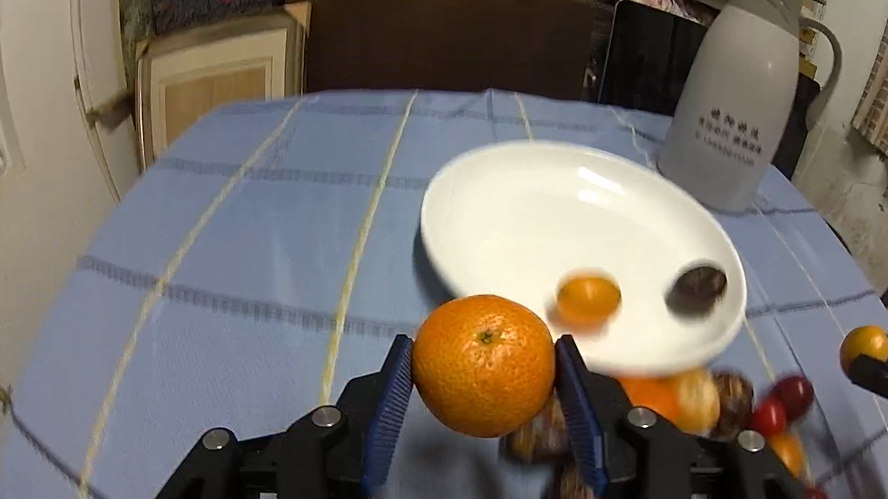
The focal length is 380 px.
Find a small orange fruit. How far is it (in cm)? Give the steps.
Position in the image: (588, 300)
Opposite edges: (588, 274), (588, 329)
Span in pixels = 329 − 274 = 55 px
Physical span ≈ 3.2 cm
Depth = focal length × physical span / span in pixels = 380 × 3.2 / 55 = 22.1 cm
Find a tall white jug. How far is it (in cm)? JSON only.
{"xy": [736, 104], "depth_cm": 31.7}
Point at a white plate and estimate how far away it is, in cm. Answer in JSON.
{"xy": [551, 216], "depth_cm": 32.4}
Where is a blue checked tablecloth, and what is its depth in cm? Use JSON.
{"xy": [241, 277], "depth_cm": 23.5}
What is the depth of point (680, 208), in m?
0.327
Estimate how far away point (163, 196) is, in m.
0.286
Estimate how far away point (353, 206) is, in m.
0.312
